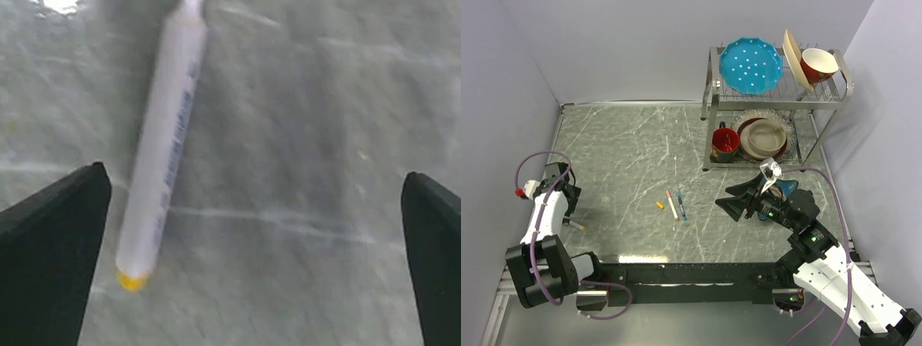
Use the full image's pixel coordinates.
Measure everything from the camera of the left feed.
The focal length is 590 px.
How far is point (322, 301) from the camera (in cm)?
22.2
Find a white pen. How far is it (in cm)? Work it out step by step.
Position in the image: (165, 131)
Endpoints: (144, 117), (186, 126)
Span in the image = √((186 − 144)² + (126 − 117)²) = 43 px
True span ≈ 1.4 cm
Distance from the camera = focal length × true span / span in the image = 590 × 1.4 / 43 = 19.2 cm
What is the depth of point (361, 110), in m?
0.199
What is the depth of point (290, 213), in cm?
20.8
